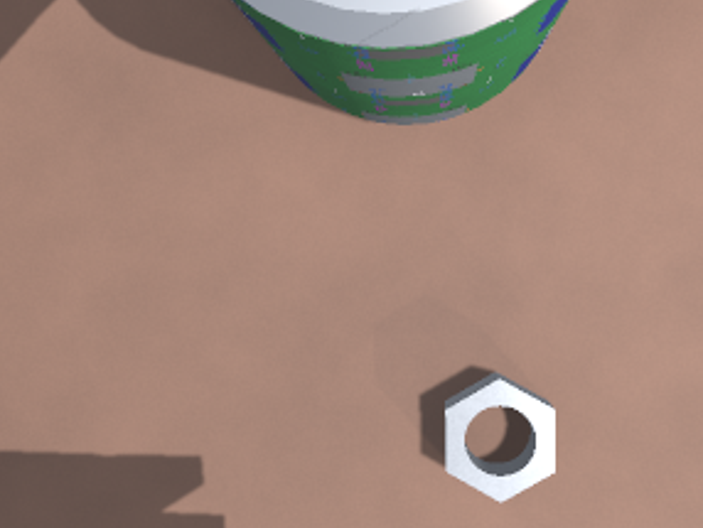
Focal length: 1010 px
At what distance from the camera does the surface at 264,494 appear?
A) 0.480 m
B) 0.259 m
Answer:
B
At what distance from the camera does the nut @ 517,467 appear?
A) 0.244 m
B) 0.113 m
C) 0.526 m
Answer:
A
At what distance from the camera does the surface at 443,40 appear?
A) 0.031 m
B) 0.014 m
C) 0.147 m
D) 0.067 m
Answer:
C
At what distance from the camera does the surface at 151,507 appear?
A) 0.261 m
B) 0.174 m
Answer:
A
